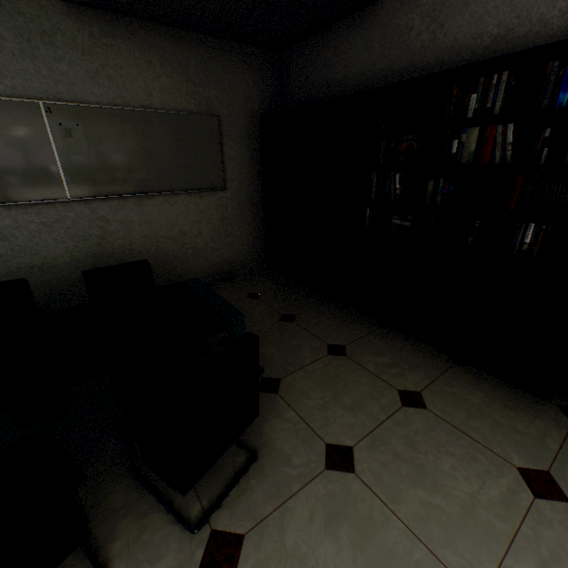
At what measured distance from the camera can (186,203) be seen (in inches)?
148

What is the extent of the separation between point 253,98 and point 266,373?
3.61 m

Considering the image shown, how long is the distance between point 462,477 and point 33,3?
15.9 feet

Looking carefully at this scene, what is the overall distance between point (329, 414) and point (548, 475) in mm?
1217

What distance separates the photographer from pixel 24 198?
2812 mm

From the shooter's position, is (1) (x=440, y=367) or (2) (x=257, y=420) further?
(1) (x=440, y=367)

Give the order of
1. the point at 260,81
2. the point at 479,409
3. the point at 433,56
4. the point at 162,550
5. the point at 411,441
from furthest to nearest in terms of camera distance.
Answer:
the point at 260,81 > the point at 433,56 > the point at 479,409 > the point at 411,441 > the point at 162,550

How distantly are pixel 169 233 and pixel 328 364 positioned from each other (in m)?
2.67

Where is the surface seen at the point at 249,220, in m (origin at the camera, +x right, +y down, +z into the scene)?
(-0.53, -0.98, 4.40)

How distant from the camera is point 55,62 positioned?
267 centimetres

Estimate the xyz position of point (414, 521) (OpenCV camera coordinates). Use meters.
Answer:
(0.63, 1.15, 1.37)

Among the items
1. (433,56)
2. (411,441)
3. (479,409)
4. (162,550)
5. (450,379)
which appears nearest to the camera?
(162,550)

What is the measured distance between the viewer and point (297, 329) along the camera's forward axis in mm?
2975

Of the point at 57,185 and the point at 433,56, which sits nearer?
the point at 433,56

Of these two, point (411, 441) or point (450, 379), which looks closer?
point (411, 441)

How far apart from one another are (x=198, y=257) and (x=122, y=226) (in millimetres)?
1033

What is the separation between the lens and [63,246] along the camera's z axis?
10.3 ft

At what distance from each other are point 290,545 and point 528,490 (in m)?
1.27

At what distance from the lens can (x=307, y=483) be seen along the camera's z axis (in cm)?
154

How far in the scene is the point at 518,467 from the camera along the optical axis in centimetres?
160

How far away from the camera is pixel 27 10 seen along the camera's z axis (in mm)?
2480

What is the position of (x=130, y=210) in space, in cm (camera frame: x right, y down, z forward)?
(-185, -88, 340)

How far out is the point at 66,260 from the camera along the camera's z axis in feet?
10.4
